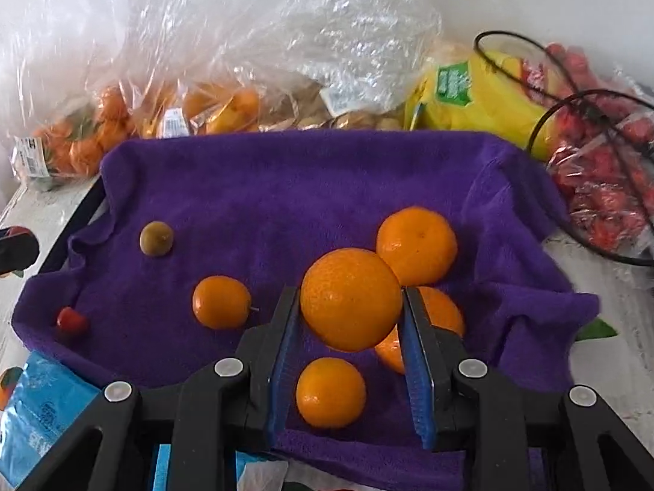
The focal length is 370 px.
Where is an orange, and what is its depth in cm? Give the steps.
Location: (351, 299)
Edge pixels: (315, 334), (386, 263)
Apparent size = √((386 − 315)² + (334 − 263)²) = 100 px
Actual size ≈ 3.0 cm
Distance from the camera = focal length × actual size / apparent size = 370 × 3.0 / 100 = 11.1 cm
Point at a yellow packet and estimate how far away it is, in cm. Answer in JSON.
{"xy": [470, 94], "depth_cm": 26.1}
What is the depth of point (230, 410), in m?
0.068
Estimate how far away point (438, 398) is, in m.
0.070
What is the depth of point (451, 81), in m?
0.267
